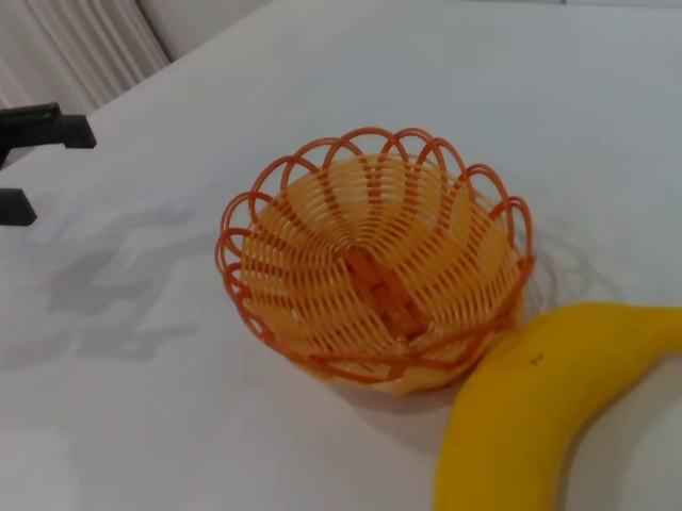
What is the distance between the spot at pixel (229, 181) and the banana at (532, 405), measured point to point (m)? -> 0.309
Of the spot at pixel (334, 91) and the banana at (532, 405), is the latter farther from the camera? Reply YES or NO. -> NO
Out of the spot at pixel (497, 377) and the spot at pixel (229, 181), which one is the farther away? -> spot at pixel (229, 181)
